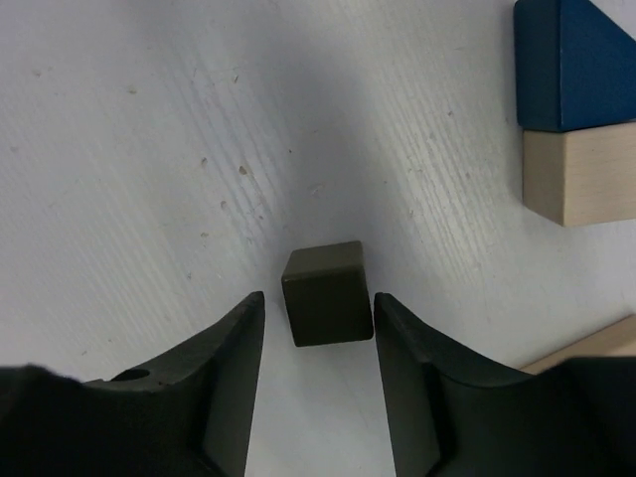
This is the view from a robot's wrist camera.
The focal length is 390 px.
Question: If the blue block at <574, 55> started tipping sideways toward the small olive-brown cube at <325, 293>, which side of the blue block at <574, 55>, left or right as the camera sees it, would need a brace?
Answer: left

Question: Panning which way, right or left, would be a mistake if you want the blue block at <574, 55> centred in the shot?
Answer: left

